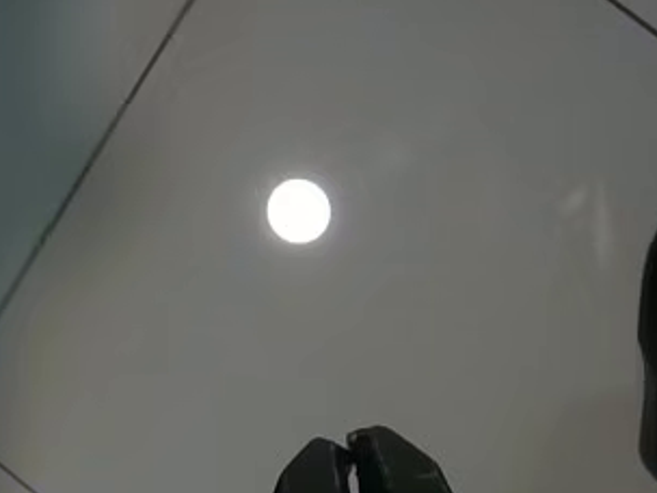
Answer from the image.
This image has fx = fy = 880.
Point (x=221, y=72) — depth in cm? No need to be exact. Reply in plain English.
The camera is 65 cm from point (x=221, y=72).
Checking: how far is point (x=243, y=33) from my camera right now in cm? No need to be exact. Reply in plain English.
I'd estimate 65 cm.
Does point (x=595, y=375) fall at a range of less than 40 cm from the camera? (Y/N)
N
At what distance from the camera does point (x=381, y=37) appear in cm? No need to be exact. Reply in plain English.
Around 63 cm.
What depth does the camera see point (x=137, y=152) at in cm? No need to be exact. Reply in plain English.
Approximately 67 cm.
Now find how far point (x=137, y=152) is from point (x=243, y=94). Use cm. No need to be exact. Reply in plain English.
Just about 9 cm.
